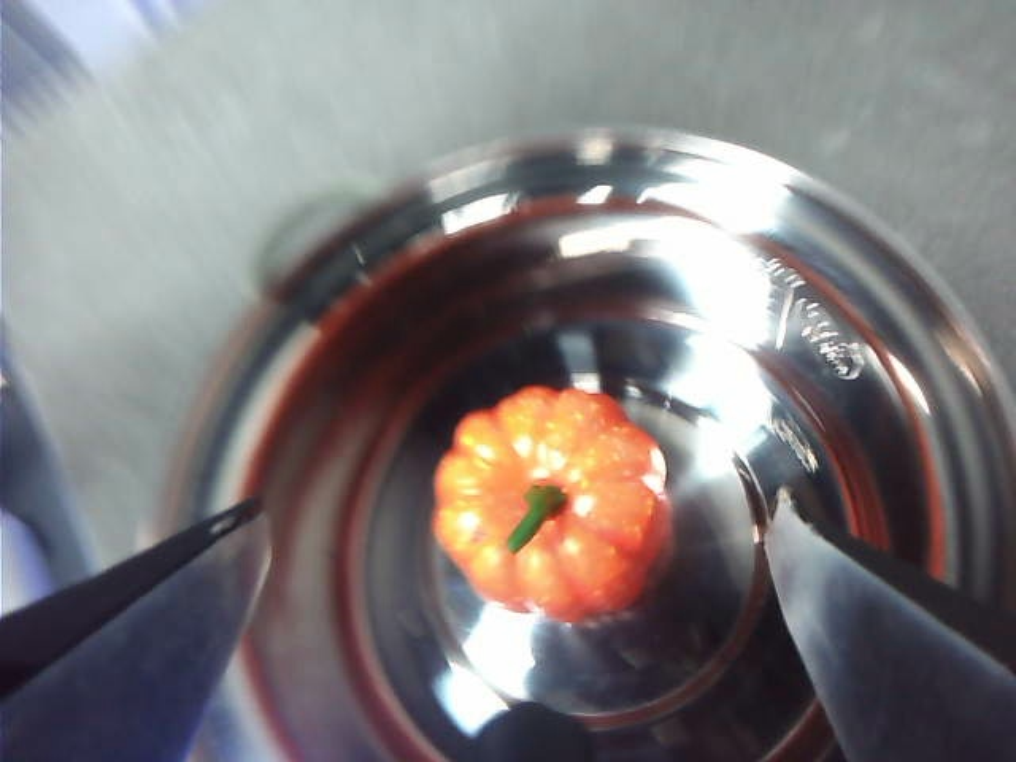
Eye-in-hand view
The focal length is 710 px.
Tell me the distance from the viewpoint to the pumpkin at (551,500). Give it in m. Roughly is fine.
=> Close to 0.21 m.
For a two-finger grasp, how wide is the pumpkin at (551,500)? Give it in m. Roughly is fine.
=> That'd be about 0.08 m.
